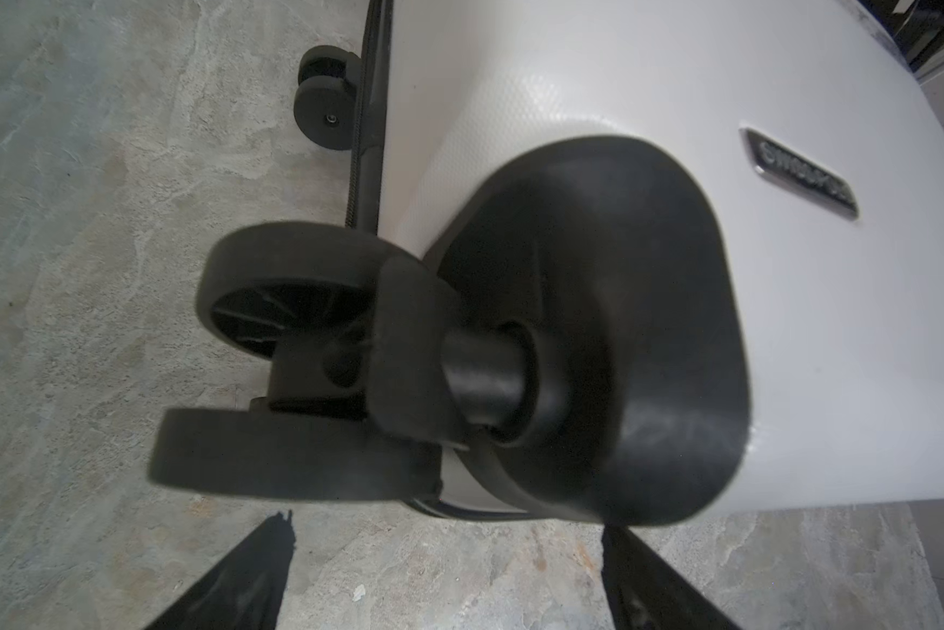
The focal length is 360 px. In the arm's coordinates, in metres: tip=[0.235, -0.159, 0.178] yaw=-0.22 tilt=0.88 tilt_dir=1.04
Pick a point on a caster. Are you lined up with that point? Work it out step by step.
Caster: at (329, 67)
Going straight down, the gripper lands at: (350, 496)
Offset right in the picture ≈ -0.047 m
Offset up in the picture ≈ 0.285 m
Picture right, in the arm's axes = (cos(yaw), sin(yaw)) = (cos(-0.22), sin(-0.22)) = (0.976, -0.218)
Picture up, in the arm's axes = (-sin(yaw), cos(yaw)) = (0.218, 0.976)
Move = offset right * picture right + offset up * picture up = -0.047 * (0.976, -0.218) + 0.285 * (0.218, 0.976) = (0.016, 0.288) m
Target = tip + move = (0.235, -0.159) + (0.016, 0.288) = (0.251, 0.129) m
Length of the move = sqrt(0.016^2 + 0.288^2) = 0.288 m
Lined up (within 0.02 m)? 0.288 >= 0.02, so no
